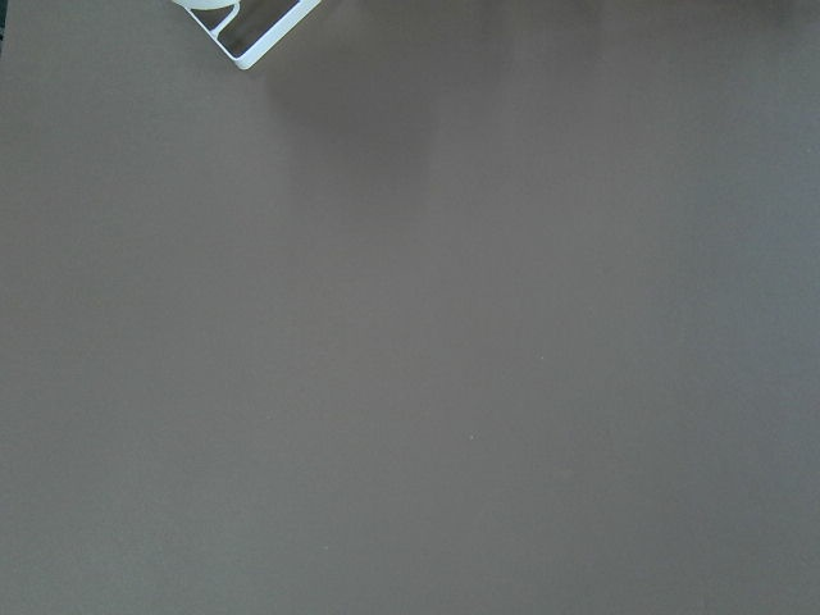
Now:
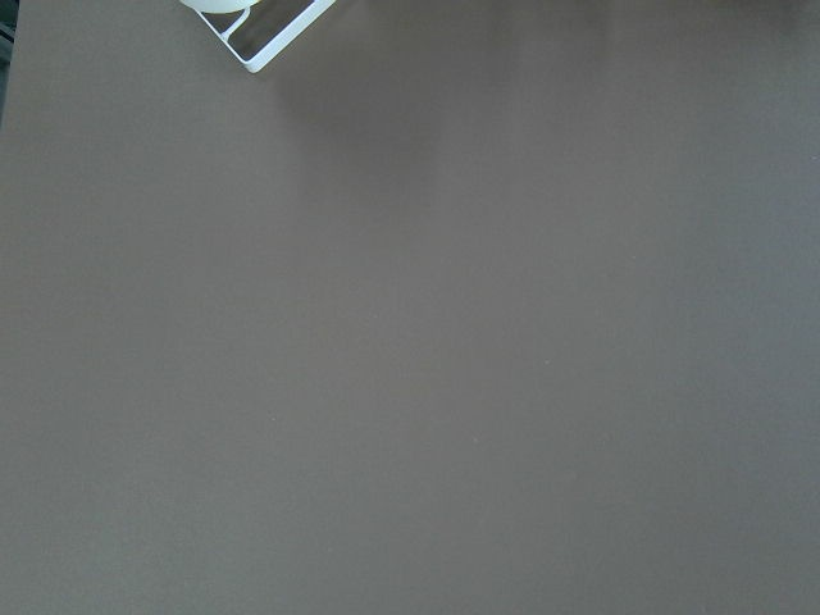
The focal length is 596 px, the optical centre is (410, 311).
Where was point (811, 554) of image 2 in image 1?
[807, 547]
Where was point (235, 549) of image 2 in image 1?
[230, 548]
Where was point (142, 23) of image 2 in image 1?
[132, 21]
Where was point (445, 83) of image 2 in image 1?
[436, 79]
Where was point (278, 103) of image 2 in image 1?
[269, 100]
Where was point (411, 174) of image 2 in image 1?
[404, 171]
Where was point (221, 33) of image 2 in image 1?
[210, 31]
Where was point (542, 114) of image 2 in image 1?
[534, 109]
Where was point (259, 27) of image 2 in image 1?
[249, 24]
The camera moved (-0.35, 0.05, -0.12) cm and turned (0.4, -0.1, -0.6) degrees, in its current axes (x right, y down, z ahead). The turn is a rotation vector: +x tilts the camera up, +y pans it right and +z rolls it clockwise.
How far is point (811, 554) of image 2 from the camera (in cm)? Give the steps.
Same point in image 1: (807, 547)
Lens distortion: small
With the camera's turn undone = (807, 547) rotated by (-0.4, 0.1, 0.6) degrees = (807, 556)
Shift in x = 807 - 811 = -4 px, too small to triangulate
Depth by eye ≈ 34.4 cm
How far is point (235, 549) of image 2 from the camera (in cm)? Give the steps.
Same point in image 1: (230, 548)
Lens distortion: small
With the camera's turn undone = (230, 548) rotated by (-0.4, 0.1, 0.6) degrees = (228, 551)
Shift in x = 228 - 235 = -7 px, too small to triangulate
Depth by eye ≈ 36.9 cm
